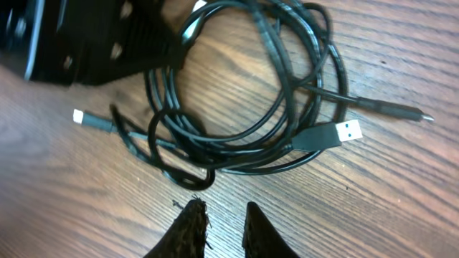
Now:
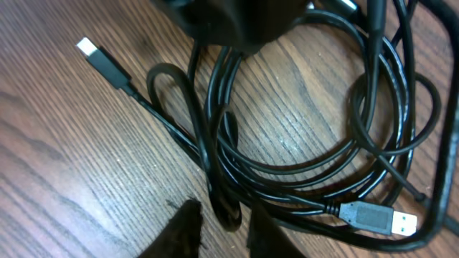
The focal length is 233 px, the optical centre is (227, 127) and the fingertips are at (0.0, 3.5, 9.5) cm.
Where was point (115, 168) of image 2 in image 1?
[139, 185]
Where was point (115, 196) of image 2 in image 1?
[148, 204]
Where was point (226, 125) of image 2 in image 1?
[189, 121]
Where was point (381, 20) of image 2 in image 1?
out of view
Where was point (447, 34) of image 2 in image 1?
out of view
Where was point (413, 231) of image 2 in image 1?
[360, 132]
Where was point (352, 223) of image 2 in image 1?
[306, 150]
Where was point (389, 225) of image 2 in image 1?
[337, 137]
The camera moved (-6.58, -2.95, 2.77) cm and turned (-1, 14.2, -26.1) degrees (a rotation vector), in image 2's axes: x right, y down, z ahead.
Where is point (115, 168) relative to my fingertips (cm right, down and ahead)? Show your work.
Same point in image 1: (139, 185)
Lens distortion: small
With the camera's turn undone = (139, 185) rotated by (1, -14.2, 26.1) degrees = (47, 124)
Shift in x = 47 - 115 = -68 px
Pixels from centre = 47 - 227 = -180 px
Depth = (focal length * move right - pixels from centre * move ahead) / shift = (233 * (-6.58) - (-180) * 2.77) / (-68) = (-1533.14 - (-498.6)) / (-68) = -1034.54 / (-68) = 15.2 cm
Right of the camera = (x - centre x) * depth / focal length = (115 - 227) * 15.2 / 233 = -7.3 cm
Down from the camera = (y - centre y) * depth / focal length = (168 - 127) * 15.2 / 233 = 2.7 cm
From the fingertips = (right, down, depth) - fingertips = (-7.3, 2.7, 15.2) - (0.0, 3.5, 9.5) = (-7.3, -0.8, 5.7) cm
Between the fingers? no
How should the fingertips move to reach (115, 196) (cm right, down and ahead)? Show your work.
Same point in image 1: (148, 204)
Lens distortion: small
With the camera's turn undone = (148, 204) rotated by (1, -14.2, 26.1) degrees = (48, 148)
Shift in x = 48 - 115 = -67 px
Pixels from centre = 48 - 227 = -179 px
Depth = (focal length * move right - pixels from centre * move ahead) / shift = (233 * (-6.58) - (-179) * 2.77) / (-67) = (-1533.14 - (-495.83)) / (-67) = -1037.31 / (-67) = 15.5 cm
Right of the camera = (x - centre x) * depth / focal length = (115 - 227) * 15.5 / 233 = -7.5 cm
Down from the camera = (y - centre y) * depth / focal length = (196 - 127) * 15.5 / 233 = 4.6 cm
From the fingertips = (right, down, depth) - fingertips = (-7.5, 4.6, 15.5) - (0.0, 3.5, 9.5) = (-7.5, 1.1, 6.0) cm
Between the fingers? no
